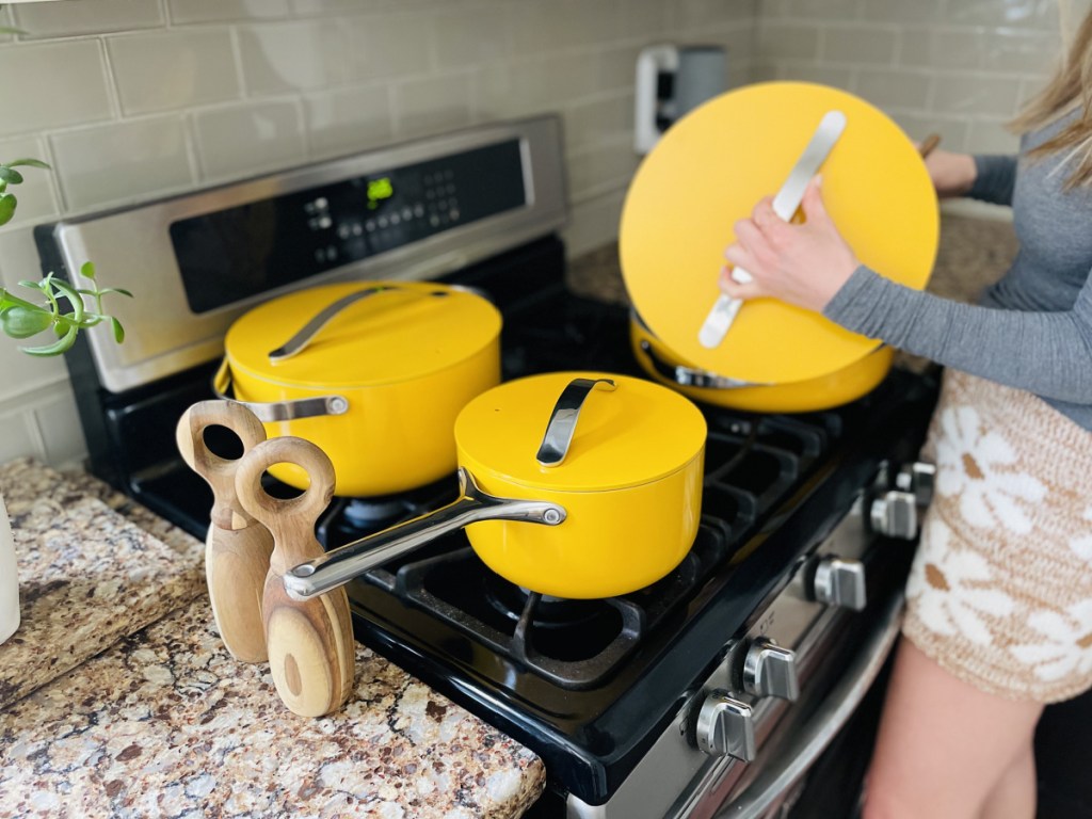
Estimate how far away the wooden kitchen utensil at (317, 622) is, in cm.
59.9
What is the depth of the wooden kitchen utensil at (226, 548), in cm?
64.9
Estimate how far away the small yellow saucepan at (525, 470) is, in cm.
65.7
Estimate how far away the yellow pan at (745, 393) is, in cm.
95.5
